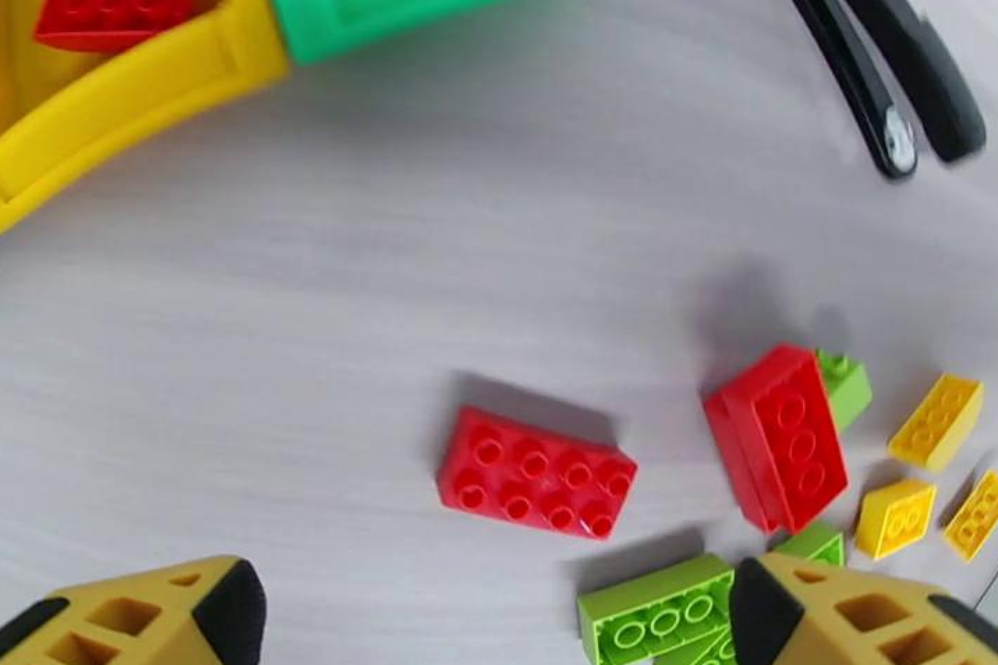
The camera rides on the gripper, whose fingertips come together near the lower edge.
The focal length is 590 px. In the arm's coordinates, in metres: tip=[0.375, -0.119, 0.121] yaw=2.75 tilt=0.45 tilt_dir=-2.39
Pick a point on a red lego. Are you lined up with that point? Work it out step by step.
Red lego: at (508, 471)
Spot straight below the gripper: (413, 446)
Error right in the image ≈ 0.029 m
Error up in the image ≈ -0.004 m
Image right, in the arm's axes = (cos(yaw), sin(yaw)) = (cos(2.75), sin(2.75)) = (-0.924, 0.382)
Image up, in the arm's axes = (-sin(yaw), cos(yaw)) = (-0.382, -0.924)
Move = error right * image right + error up * image up = 0.029 * (-0.924, 0.382) + (-0.004) * (-0.382, -0.924) = (-0.025, 0.015) m
Target = tip + move = (0.375, -0.119) + (-0.025, 0.015) = (0.350, -0.104) m
Length of the move = sqrt((-0.025)^2 + 0.015^2) = 0.029 m
Lined up (within 0.02 m)? 0.029 >= 0.02, so no
